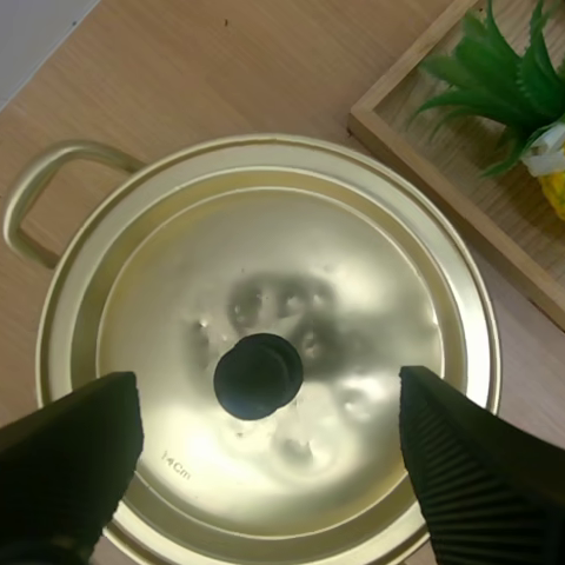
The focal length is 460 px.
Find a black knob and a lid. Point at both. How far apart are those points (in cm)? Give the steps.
Black knob: at (260, 373), depth ≈ 14.0 cm
Lid: at (288, 238), depth ≈ 17.0 cm
Offset in the image plane ≈ 4.5 cm
Depth offset = 17.0 − 14.0 = 3.0 cm
Straight-line distance = √(offset in the image plane² + depth offset²) = √(4.5² + 3.0²) = 5.4 cm
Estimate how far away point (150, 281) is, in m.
0.173
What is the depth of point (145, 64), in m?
0.244
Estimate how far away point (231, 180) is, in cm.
16.9
